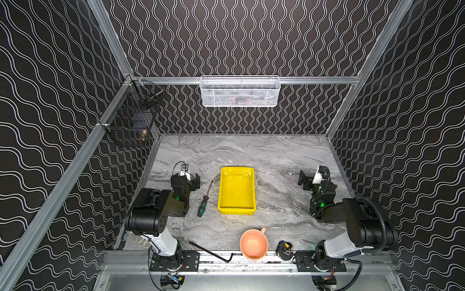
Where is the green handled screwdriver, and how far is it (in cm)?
(202, 207), 88.4 cm
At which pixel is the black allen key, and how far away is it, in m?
(227, 261), 0.762 m
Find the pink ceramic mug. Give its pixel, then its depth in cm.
(254, 242), 80.0 cm
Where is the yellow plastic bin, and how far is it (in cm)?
(237, 185), 99.0 cm
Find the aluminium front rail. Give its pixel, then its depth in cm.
(372, 263), 76.8 cm
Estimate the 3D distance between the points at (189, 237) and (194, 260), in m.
0.100
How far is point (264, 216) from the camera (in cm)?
88.7
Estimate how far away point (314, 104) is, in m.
1.099
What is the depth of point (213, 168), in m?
1.065
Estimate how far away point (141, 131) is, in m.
0.828
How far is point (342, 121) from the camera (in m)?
1.128
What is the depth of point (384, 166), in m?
0.797
